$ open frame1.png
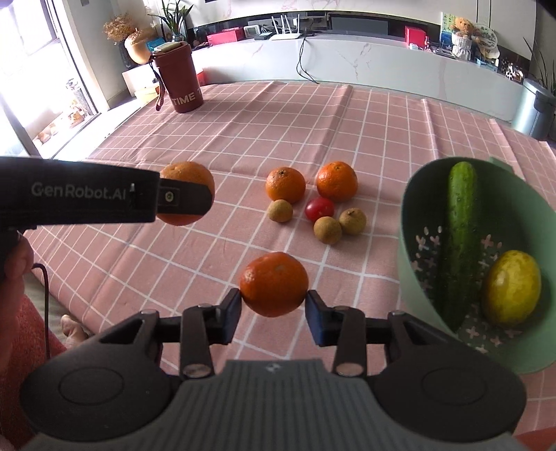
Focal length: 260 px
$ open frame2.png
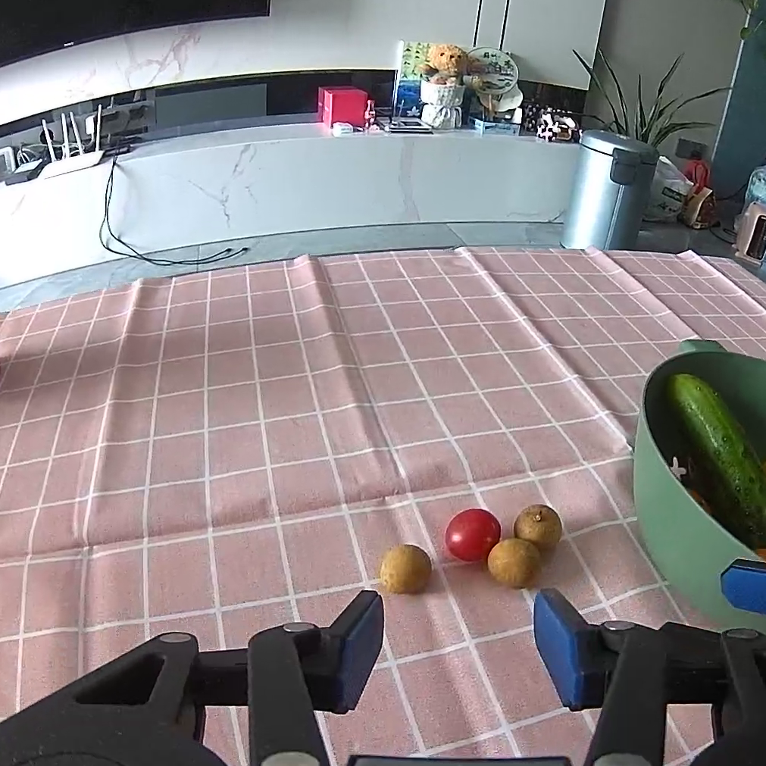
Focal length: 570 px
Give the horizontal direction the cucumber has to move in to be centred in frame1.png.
left
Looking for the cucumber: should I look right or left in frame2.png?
right
